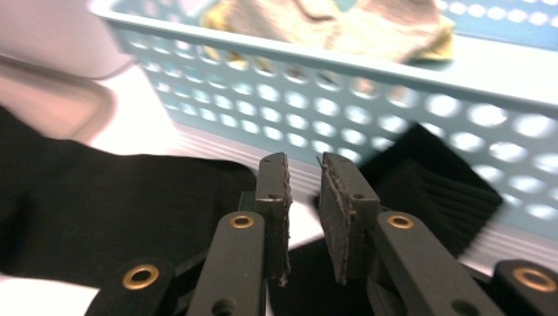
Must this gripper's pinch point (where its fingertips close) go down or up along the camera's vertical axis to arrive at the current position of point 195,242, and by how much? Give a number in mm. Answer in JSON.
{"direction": "down", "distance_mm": 36}

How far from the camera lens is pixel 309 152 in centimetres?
16.6

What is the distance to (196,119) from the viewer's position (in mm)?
191

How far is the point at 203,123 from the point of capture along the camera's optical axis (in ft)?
0.63

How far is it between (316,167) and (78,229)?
0.14 metres

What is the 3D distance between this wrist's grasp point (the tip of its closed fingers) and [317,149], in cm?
5.1

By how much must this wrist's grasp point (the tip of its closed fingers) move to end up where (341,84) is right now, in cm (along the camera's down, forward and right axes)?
(-3.7, 0.7, 1.8)

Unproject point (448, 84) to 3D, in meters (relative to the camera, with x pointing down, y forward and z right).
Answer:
(-0.025, 0.098, 0.059)

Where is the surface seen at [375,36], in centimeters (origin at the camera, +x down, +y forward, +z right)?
(-8.9, 20.9, 7.2)

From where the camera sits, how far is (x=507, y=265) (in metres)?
0.06

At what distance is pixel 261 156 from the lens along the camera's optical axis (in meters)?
0.18

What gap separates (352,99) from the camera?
123 mm

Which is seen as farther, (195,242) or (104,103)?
(104,103)

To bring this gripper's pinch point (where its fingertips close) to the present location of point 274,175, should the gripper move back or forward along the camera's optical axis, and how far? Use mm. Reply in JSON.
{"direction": "back", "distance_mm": 24}

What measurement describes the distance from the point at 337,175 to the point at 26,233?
0.17 meters

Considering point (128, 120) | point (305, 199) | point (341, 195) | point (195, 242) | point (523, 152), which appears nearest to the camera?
point (341, 195)

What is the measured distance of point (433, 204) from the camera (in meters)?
0.10

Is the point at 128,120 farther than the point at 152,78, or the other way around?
the point at 128,120

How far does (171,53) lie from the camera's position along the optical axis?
147mm

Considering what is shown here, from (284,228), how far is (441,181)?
0.223ft

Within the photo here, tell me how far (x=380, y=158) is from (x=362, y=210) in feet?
0.22

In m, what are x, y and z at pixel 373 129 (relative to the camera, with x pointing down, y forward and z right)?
(-0.013, 0.132, 0.044)

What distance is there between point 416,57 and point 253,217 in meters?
0.21

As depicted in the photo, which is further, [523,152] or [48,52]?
[48,52]

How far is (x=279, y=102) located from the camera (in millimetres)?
144

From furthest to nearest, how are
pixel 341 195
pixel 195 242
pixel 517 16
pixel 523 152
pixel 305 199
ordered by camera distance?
1. pixel 517 16
2. pixel 305 199
3. pixel 195 242
4. pixel 523 152
5. pixel 341 195

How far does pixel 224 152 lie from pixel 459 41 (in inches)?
9.01
